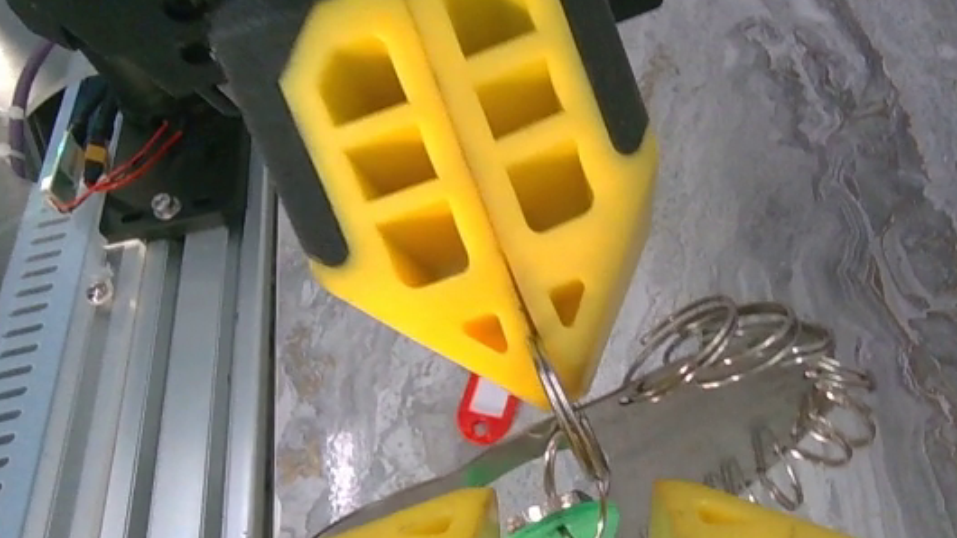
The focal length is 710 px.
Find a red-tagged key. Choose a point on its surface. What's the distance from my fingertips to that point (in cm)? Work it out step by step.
Where the fingertips would meet: at (575, 518), depth ≈ 9.3 cm
Red-tagged key: at (488, 407), depth ≈ 28.1 cm
Forward = object depth - fingertip depth = 28.1 - 9.3 = 18.8 cm
Right of the fingertips ≈ -3.3 cm
Down from the fingertips ≈ 2.6 cm
Distance = sqrt(forward^2 + right^2 + down^2) = sqrt(18.8^2 + (-3.3)^2 + 2.6^2) = 19.3 cm
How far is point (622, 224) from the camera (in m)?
0.098
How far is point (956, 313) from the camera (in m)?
0.290
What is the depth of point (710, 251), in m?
0.317
